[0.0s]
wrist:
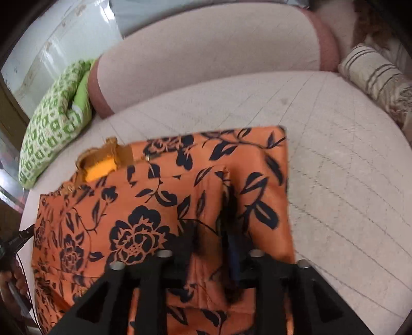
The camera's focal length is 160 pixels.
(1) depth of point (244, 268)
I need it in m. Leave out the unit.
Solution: 0.071
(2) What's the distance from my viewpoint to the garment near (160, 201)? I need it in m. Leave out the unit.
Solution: 0.138
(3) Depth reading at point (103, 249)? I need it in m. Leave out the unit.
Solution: 0.128
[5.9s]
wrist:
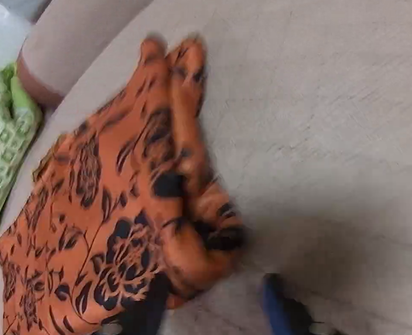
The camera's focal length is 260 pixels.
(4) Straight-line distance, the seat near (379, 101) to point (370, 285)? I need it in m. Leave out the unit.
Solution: 0.087
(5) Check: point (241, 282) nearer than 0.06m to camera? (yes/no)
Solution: No
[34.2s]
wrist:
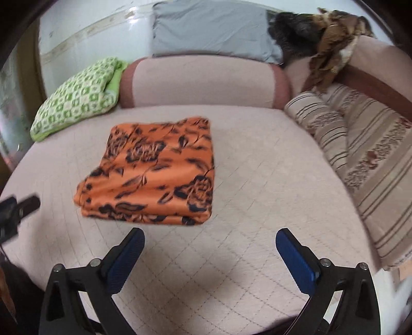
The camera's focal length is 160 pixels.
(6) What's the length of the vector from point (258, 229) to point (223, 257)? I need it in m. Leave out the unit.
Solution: 0.077
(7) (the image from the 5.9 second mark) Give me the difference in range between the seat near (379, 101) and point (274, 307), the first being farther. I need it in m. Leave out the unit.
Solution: 0.024
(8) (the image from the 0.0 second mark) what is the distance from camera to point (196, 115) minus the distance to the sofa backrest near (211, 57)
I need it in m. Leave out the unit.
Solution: -0.054
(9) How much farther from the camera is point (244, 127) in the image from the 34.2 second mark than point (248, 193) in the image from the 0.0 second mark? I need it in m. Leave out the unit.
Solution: 0.361
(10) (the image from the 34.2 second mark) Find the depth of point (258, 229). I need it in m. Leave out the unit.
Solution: 0.255
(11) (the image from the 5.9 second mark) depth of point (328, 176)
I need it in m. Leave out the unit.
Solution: 0.112
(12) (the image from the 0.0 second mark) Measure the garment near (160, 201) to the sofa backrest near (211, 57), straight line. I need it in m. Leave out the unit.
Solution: 0.346
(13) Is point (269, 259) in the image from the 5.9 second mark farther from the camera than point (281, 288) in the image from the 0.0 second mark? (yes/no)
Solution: Yes
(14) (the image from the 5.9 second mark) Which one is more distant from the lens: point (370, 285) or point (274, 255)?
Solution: point (274, 255)
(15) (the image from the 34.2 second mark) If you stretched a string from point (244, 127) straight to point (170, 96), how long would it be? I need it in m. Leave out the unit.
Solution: 0.353
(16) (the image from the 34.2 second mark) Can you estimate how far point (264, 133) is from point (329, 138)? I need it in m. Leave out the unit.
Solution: 0.224
